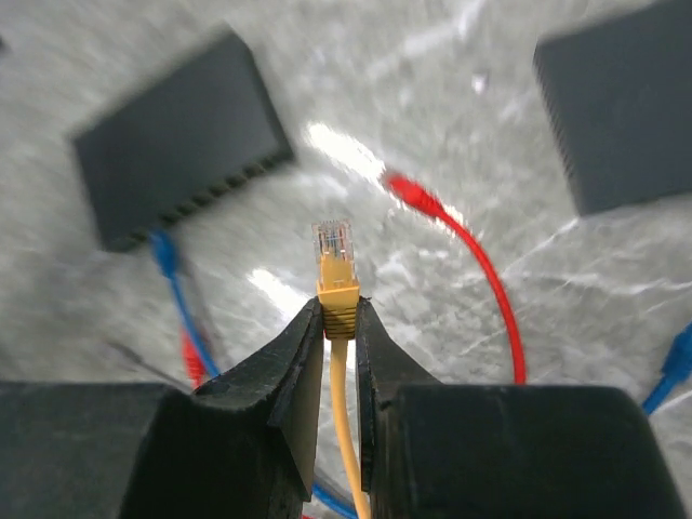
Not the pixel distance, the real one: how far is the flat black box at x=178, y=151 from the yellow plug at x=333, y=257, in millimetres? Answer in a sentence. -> A string stretched from the flat black box at x=178, y=151 to the yellow plug at x=333, y=257 would measure 214 mm.
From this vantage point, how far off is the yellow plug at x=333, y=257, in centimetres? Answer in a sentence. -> From the viewpoint of this photo, the yellow plug at x=333, y=257 is 13.2 cm away.
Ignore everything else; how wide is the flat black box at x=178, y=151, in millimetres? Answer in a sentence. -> In reality, the flat black box at x=178, y=151 is 97 mm wide.
